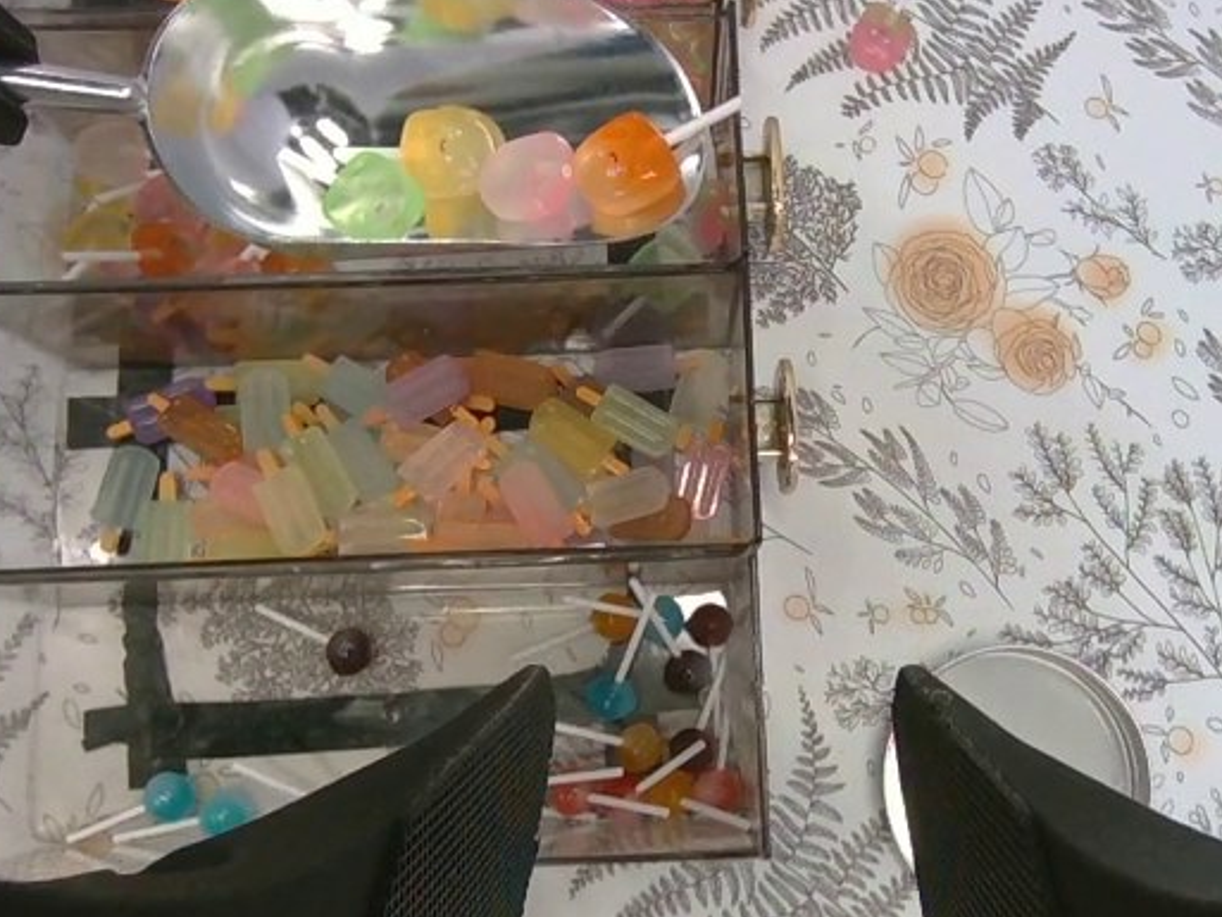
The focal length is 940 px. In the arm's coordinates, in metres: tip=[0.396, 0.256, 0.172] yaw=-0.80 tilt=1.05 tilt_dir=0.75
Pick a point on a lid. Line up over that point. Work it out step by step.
Lid: at (1039, 694)
Where the gripper would land: (704, 713)
Gap right in the image ≈ 0.111 m
Gap up in the image ≈ 0.007 m
Image right, in the arm's axes = (cos(yaw), sin(yaw)) = (cos(-0.80), sin(-0.80)) = (0.697, -0.717)
Image up, in the arm's axes = (-sin(yaw), cos(yaw)) = (0.717, 0.697)
Move = gap right × image right + gap up × image up = 0.111 × (0.697, -0.717) + 0.007 × (0.717, 0.697) = (0.082, -0.075) m
Goal = tip + move = (0.396, 0.256) + (0.082, -0.075) = (0.478, 0.181) m
Distance to move = √(0.082² + (-0.075)²) = 0.111 m
Already lined up (within 0.02 m)? 0.111 ≥ 0.02, so no
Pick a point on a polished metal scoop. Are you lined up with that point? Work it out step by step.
Polished metal scoop: at (265, 86)
Where the gripper would land: (704, 713)
Gap right in the image ≈ -0.098 m
Gap up in the image ≈ 0.130 m
Image right, in the arm's axes = (cos(yaw), sin(yaw)) = (cos(-0.80), sin(-0.80)) = (0.697, -0.717)
Image up, in the arm's axes = (-sin(yaw), cos(yaw)) = (0.717, 0.697)
Move = gap right × image right + gap up × image up = -0.098 × (0.697, -0.717) + 0.130 × (0.717, 0.697) = (0.025, 0.161) m
Goal = tip + move = (0.396, 0.256) + (0.025, 0.161) = (0.421, 0.417) m
Distance to move = √(0.025² + 0.161²) = 0.163 m
Lined up (within 0.02 m)? 0.163 ≥ 0.02, so no
